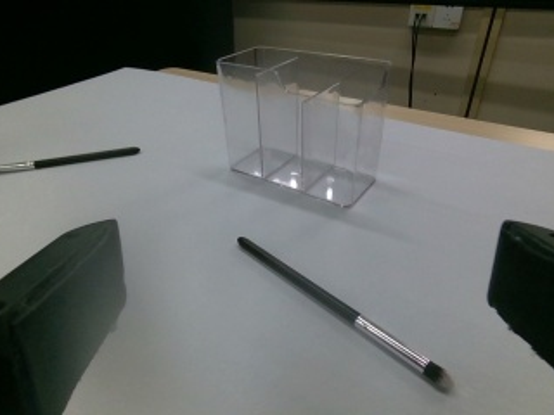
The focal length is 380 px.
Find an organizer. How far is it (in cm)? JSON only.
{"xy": [303, 99], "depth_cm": 26.9}
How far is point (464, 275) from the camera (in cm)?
23.3
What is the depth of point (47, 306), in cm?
6.0
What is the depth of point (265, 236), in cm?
27.4
